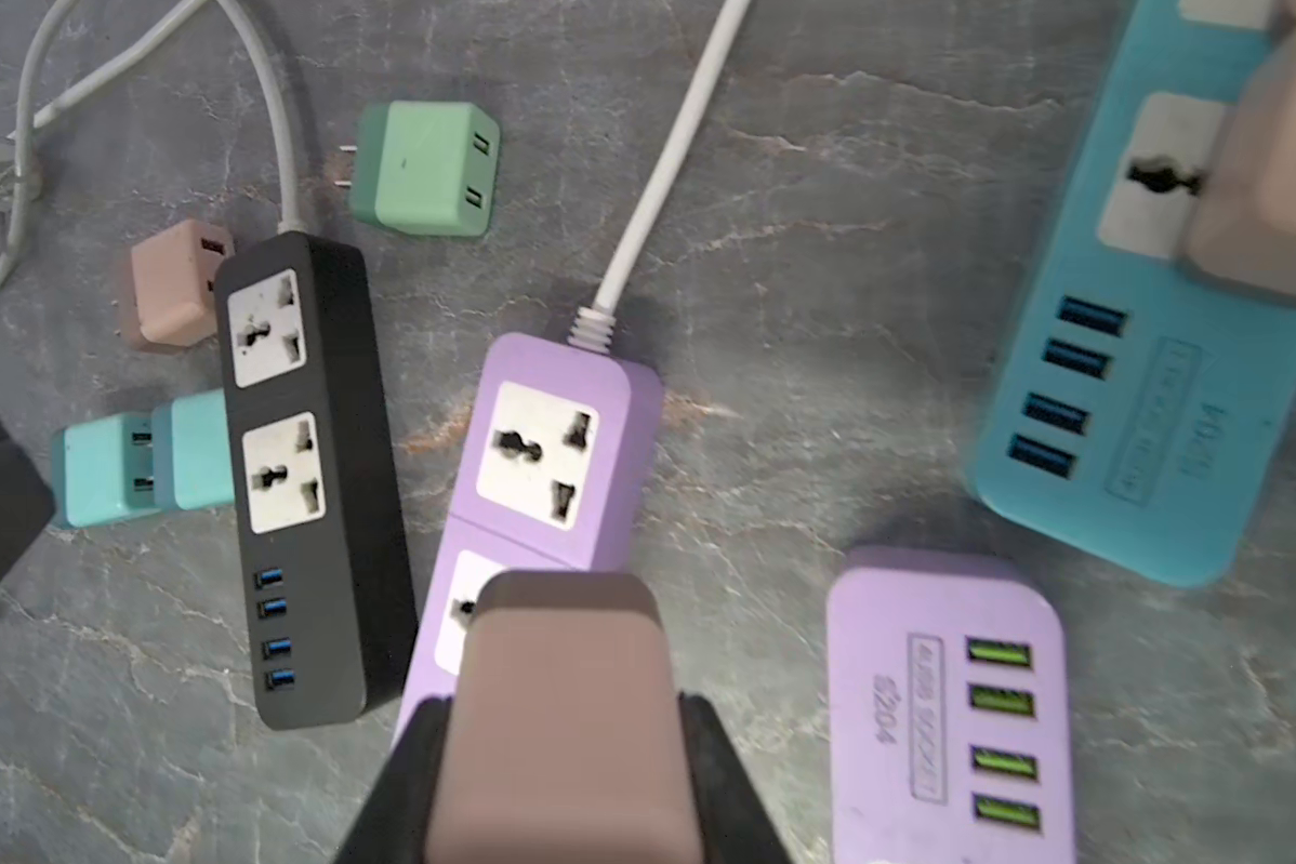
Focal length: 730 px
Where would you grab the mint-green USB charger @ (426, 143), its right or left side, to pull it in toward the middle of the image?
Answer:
right
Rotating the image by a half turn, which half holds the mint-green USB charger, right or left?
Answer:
right
